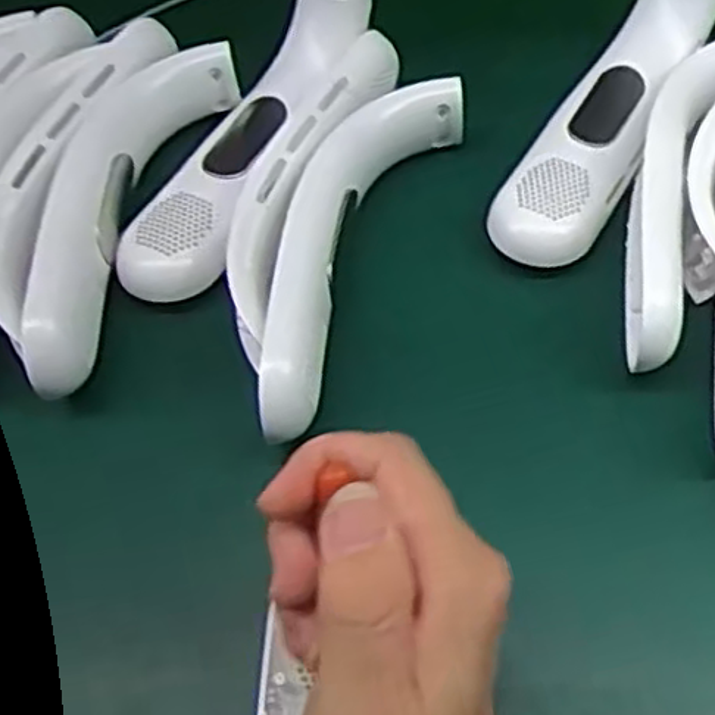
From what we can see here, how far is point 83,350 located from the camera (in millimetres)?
420

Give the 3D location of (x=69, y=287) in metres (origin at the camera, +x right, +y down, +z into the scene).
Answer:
(-0.127, -0.031, 0.424)

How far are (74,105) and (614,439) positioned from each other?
300 mm

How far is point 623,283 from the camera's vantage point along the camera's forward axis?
43.9 centimetres

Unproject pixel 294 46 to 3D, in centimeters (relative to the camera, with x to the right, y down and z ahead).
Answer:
(-3.3, -16.7, 50.4)

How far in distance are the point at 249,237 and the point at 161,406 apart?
0.087m

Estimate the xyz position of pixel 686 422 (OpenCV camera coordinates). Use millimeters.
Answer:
(141, 28, 403)

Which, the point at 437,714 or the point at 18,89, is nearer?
the point at 437,714

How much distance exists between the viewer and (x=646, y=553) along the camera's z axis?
39.4 cm

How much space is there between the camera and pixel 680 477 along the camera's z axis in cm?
39.8

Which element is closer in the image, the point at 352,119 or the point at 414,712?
the point at 414,712

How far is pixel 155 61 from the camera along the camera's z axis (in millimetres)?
484

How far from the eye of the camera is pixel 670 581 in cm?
38.9

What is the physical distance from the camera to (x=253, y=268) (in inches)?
16.32

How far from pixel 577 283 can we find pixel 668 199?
0.184 feet

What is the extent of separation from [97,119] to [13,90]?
0.157ft

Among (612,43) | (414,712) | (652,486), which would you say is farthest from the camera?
(612,43)

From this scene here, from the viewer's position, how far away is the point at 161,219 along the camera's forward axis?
0.460m

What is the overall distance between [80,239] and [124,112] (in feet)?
0.253

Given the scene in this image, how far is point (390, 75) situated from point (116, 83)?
137 millimetres

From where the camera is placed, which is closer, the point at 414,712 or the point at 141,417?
the point at 414,712

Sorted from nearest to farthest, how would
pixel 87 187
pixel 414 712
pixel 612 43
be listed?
pixel 414 712 → pixel 87 187 → pixel 612 43

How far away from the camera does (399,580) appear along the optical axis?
23.4 centimetres
